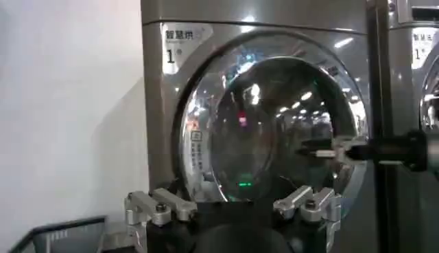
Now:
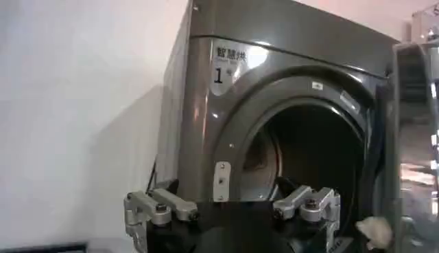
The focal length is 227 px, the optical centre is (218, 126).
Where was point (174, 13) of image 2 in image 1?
out of view
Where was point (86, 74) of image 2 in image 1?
[80, 71]
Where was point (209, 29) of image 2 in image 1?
[157, 14]
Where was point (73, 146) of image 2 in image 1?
[81, 137]
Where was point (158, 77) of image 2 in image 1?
hidden
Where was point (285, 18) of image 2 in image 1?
out of view
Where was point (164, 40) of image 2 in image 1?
hidden
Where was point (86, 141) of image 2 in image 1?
[91, 132]
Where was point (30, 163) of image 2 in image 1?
[47, 156]
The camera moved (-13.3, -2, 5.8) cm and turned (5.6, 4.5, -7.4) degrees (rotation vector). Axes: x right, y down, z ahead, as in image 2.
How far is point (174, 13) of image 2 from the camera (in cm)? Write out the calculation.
In image 1: out of view, so can't triangulate
Estimated depth: about 121.8 cm
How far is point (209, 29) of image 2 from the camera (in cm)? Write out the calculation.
In image 1: (157, 14)
Lens distortion: small
Corrected for the turn = (157, 14) rotated by (-5.6, -4.5, 7.4) degrees = (154, 31)
Disparity in x = 154 - 209 = -55 px
Pixels from centre = 154 - 218 = -64 px
Depth = (focal length * move right - pixels from centre * move ahead) / disparity = (227 * (-13.3) - (-64) * 5.8) / (-55) = (-3019.1 - (-371.2)) / (-55) = -2647.9 / (-55) = 48.1 cm
